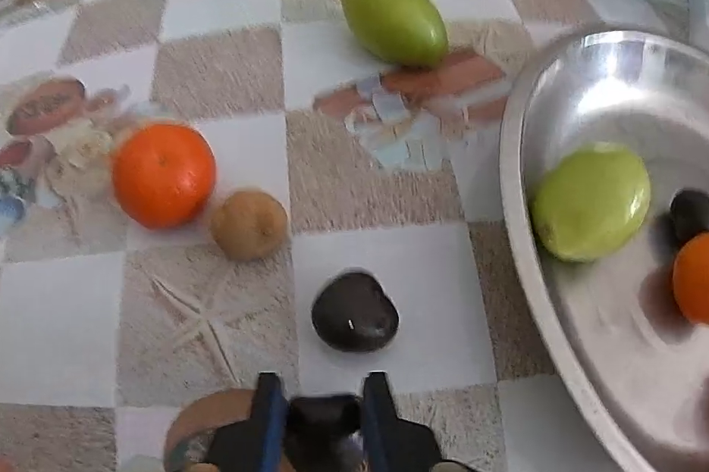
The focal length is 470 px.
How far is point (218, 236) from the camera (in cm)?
15.8
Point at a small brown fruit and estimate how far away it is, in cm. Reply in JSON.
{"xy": [249, 223], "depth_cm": 15.6}
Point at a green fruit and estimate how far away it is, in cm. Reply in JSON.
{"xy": [590, 203], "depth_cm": 13.8}
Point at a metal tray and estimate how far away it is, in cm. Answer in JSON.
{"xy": [653, 381], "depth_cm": 14.3}
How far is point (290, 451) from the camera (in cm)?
12.9
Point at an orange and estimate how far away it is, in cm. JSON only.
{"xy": [164, 172], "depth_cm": 15.4}
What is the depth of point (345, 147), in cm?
18.9
